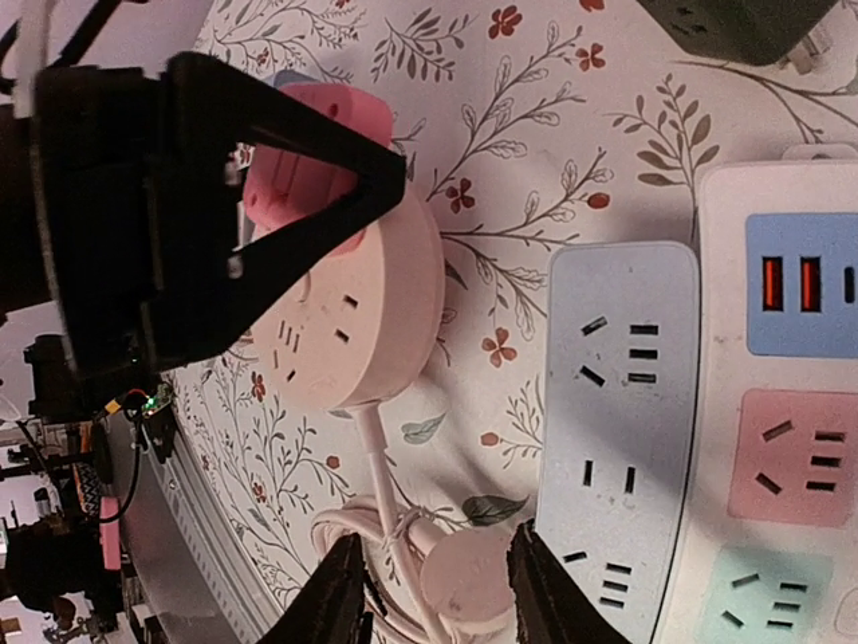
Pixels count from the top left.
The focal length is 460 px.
In end-effector coordinates, the vertical delta from the gripper's pointing axis to the socket at column 362, row 309 is 2.7 cm up.
To be in line with the socket at column 362, row 309, the fingertips should slide 2.3 cm to the left.
Looking down the gripper's axis, the fingertips are behind the socket at column 362, row 309 by 7.3 cm.
